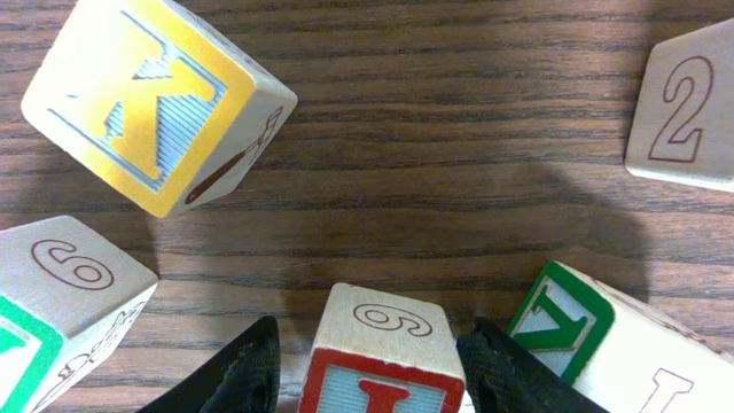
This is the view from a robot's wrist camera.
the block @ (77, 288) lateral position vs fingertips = 62 mm left
